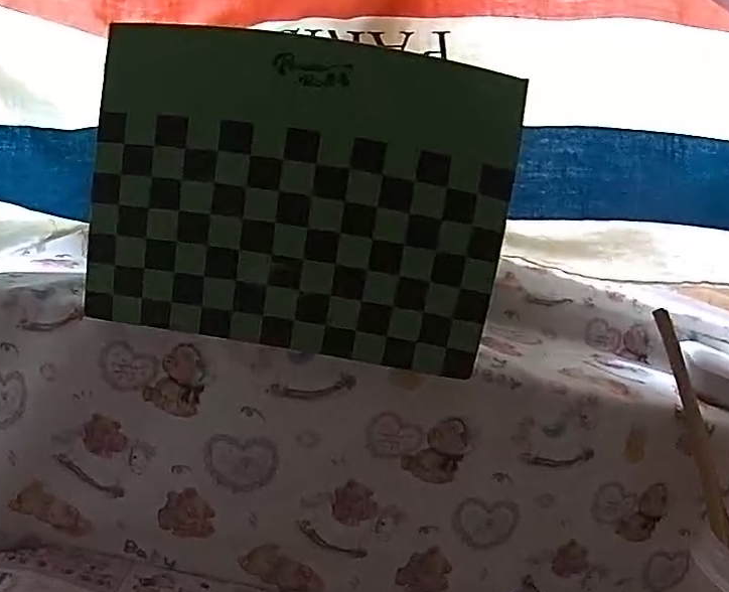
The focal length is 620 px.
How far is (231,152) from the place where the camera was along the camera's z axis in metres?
0.243

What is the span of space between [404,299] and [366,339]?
0.024 meters

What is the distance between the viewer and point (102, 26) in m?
0.290

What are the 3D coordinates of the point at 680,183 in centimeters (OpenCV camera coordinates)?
(22.5, -8.7, 39.4)

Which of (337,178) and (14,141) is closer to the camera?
(337,178)

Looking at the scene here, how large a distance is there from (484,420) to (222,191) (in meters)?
0.163

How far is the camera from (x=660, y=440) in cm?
30.3

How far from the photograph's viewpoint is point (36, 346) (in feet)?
0.903

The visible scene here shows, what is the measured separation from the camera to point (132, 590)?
10.95 inches

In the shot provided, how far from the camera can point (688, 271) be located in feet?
1.334

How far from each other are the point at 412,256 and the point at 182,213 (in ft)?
0.314

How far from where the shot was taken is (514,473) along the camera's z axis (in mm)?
304

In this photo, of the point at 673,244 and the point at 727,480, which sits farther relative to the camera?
the point at 673,244

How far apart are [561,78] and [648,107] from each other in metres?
0.064

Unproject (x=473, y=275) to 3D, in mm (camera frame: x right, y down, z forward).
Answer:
(46, -10, 260)

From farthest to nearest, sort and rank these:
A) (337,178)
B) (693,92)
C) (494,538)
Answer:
(693,92)
(494,538)
(337,178)

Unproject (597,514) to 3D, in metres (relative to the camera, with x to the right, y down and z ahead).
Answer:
(0.133, 0.112, 0.310)

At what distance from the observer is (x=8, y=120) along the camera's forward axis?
282 millimetres

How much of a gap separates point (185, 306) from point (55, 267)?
4.24 inches

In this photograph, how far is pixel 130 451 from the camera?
0.944 feet

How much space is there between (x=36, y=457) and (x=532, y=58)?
393 millimetres

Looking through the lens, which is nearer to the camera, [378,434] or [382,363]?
[382,363]

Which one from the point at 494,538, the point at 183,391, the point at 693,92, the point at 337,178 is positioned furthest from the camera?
the point at 693,92
